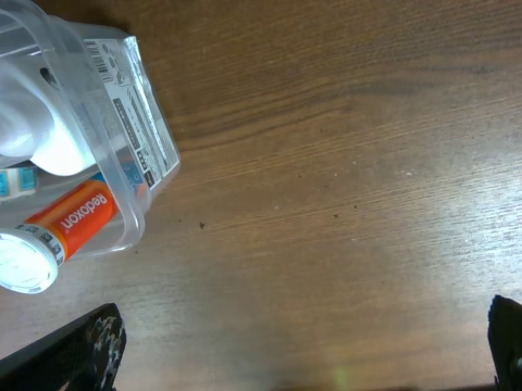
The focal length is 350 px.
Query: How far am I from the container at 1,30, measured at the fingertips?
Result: I'd put it at 0.192 meters.
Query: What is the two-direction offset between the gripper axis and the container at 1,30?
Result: Shift 0.139 meters to the left and 0.073 meters up.
